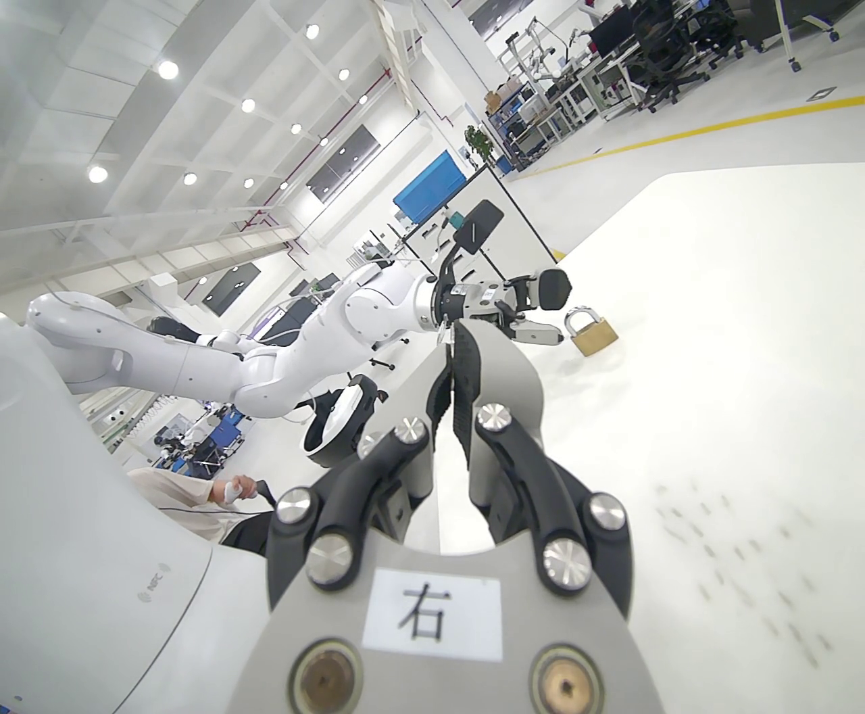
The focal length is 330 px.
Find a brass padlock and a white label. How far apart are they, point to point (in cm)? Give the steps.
Brass padlock: pixel (596, 335), depth ~ 37.7 cm
White label: pixel (419, 613), depth ~ 5.0 cm
Gap across the image ~ 19.5 cm
Depth gap = 37.7 - 5.0 = 32.7 cm
Total distance = sqrt(gap across the image**2 + depth gap**2) = sqrt(19.5**2 + 32.7**2) = 38.1 cm
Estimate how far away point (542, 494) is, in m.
0.069
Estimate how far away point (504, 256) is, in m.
2.306
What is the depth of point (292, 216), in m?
5.900
